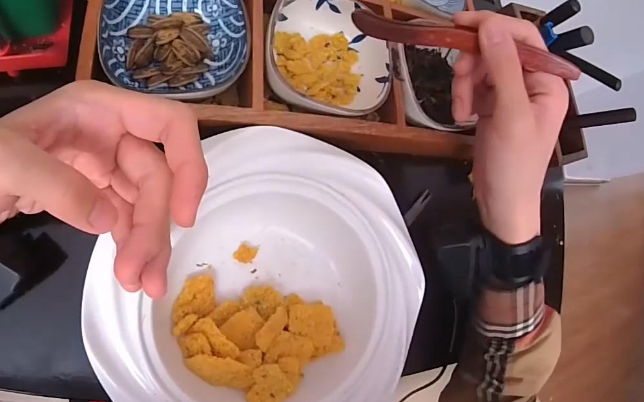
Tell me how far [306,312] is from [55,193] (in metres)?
0.181

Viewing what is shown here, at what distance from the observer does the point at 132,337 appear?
19.0 cm

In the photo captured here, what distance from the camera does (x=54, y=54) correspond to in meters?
0.207

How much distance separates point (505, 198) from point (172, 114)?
0.675 ft

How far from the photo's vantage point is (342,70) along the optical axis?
0.292m

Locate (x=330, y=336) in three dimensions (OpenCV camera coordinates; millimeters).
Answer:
(9, 93, 263)

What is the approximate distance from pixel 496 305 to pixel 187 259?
23.0 cm

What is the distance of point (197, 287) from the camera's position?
0.777 feet

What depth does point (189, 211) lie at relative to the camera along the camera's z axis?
6.11 inches

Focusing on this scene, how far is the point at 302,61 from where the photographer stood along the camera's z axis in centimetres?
27.7

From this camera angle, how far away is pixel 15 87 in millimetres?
219

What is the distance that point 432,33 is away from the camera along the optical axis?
0.223 metres

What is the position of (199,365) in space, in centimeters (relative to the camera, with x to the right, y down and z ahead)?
(-7.2, 10.3, 22.2)

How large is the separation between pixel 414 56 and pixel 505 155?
5.29 inches

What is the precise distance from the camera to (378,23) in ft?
0.773

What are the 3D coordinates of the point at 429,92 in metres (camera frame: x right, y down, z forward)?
(0.092, -0.087, 0.313)
